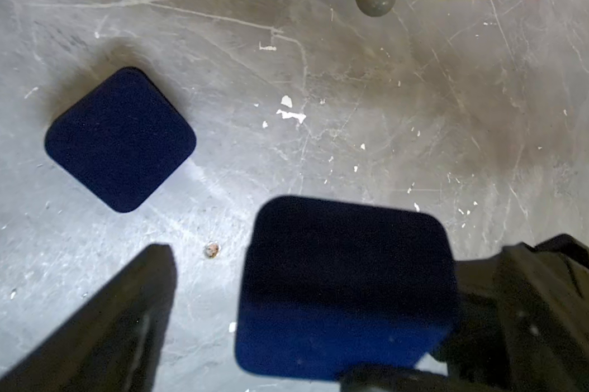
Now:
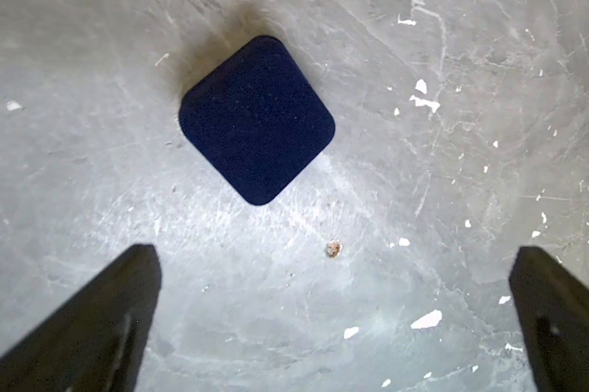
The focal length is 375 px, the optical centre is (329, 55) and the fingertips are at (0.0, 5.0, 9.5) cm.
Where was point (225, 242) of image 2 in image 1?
[102, 251]
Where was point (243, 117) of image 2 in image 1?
[104, 136]
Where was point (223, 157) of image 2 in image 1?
[87, 172]
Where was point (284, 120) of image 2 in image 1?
[144, 136]
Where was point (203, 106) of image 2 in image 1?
[66, 129]
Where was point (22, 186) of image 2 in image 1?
out of view
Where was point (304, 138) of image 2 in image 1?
[164, 151]
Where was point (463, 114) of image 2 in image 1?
[329, 123]
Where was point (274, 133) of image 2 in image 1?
[135, 148]
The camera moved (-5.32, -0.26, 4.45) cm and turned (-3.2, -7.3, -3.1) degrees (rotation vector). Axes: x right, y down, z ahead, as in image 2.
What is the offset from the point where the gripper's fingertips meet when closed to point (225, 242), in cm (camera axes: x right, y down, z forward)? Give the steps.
In image 1: (102, 251)
Lens distortion: small
Corrected for the turn = (102, 251) rotated by (3.2, 7.3, 3.1) degrees = (159, 203)
Disparity in x = 159 - 225 = -66 px
Pixels from centre = 159 - 329 = -170 px
Depth = (focal length * move right - pixels from centre * move ahead) / disparity = (375 * (-5.32) - (-170) * 4.45) / (-66) = (-1995 - (-756.5)) / (-66) = -1238.5 / (-66) = 18.8 cm
Right of the camera: about -5.2 cm
Down from the camera: about 8.8 cm
Offset = (right, down, depth) - fingertips = (-5.2, 8.8, 18.8) - (0.0, 5.0, 9.5) = (-5.2, 3.8, 9.3) cm
Between the fingers? no
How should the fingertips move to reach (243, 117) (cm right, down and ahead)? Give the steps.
In image 1: (104, 136)
Lens distortion: small
Corrected for the turn = (104, 136) rotated by (3.2, 7.3, 3.1) degrees = (163, 100)
Disparity in x = 163 - 243 = -80 px
Pixels from centre = 163 - 329 = -166 px
Depth = (focal length * move right - pixels from centre * move ahead) / disparity = (375 * (-5.32) - (-166) * 4.45) / (-80) = (-1995 - (-738.7)) / (-80) = -1256.3 / (-80) = 15.7 cm
Right of the camera: about -3.6 cm
Down from the camera: about 2.4 cm
Offset = (right, down, depth) - fingertips = (-3.6, 2.4, 15.7) - (0.0, 5.0, 9.5) = (-3.6, -2.6, 6.2) cm
Between the fingers? no
